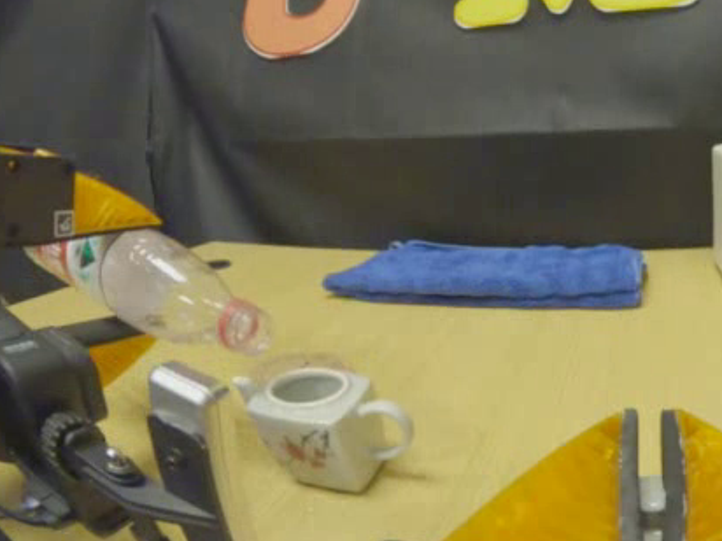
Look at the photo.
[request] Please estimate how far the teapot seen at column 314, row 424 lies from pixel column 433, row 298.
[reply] 0.367 meters
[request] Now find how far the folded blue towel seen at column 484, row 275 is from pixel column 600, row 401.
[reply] 0.268 meters
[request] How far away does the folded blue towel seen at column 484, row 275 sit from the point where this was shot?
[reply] 0.597 meters
